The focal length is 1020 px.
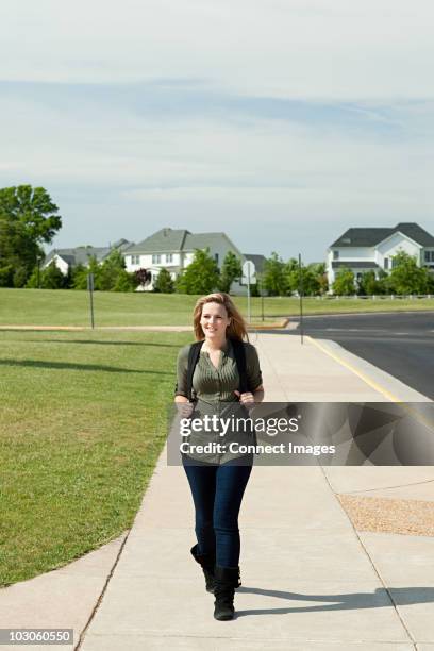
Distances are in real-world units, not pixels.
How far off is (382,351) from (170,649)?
25.6 m

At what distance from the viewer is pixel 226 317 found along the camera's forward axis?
230 inches

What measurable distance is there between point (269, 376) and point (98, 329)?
27612 mm

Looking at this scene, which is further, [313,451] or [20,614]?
[313,451]

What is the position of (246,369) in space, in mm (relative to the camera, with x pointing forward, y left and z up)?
(5785, -166, -250)

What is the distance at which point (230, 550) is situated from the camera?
573 cm

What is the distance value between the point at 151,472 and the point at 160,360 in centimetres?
1579

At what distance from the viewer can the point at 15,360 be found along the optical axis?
2345 centimetres

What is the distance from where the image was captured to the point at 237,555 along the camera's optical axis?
5758 millimetres

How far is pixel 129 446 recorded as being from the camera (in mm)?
11461

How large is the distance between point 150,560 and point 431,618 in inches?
76.1

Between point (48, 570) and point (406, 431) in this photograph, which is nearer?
point (48, 570)

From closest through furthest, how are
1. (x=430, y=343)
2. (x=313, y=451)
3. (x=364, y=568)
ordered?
1. (x=364, y=568)
2. (x=313, y=451)
3. (x=430, y=343)

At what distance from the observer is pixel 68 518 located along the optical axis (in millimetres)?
7836

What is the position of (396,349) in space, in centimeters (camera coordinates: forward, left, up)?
(3119, -547, -73)

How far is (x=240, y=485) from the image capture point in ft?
18.7

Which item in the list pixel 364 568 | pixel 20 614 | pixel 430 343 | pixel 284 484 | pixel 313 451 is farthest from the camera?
pixel 430 343

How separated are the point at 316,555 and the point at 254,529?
2.80 ft

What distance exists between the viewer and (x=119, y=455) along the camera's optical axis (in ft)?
35.6

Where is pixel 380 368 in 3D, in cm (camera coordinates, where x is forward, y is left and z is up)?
(2334, -373, -98)

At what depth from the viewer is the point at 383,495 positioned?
908 centimetres

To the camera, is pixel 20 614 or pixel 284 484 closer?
pixel 20 614

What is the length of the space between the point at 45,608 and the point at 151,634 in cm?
70
